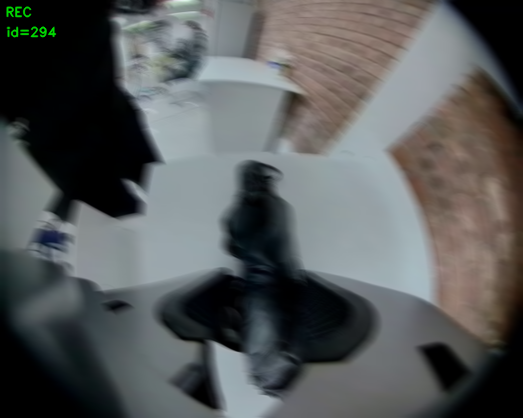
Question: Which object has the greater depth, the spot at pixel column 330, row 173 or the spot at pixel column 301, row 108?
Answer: the spot at pixel column 301, row 108

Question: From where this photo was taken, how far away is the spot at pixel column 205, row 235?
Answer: 160 mm

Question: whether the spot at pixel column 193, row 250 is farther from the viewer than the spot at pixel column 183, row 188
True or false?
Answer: false

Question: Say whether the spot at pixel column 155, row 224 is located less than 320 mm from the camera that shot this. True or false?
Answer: true

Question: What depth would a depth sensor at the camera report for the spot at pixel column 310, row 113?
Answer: 603 mm

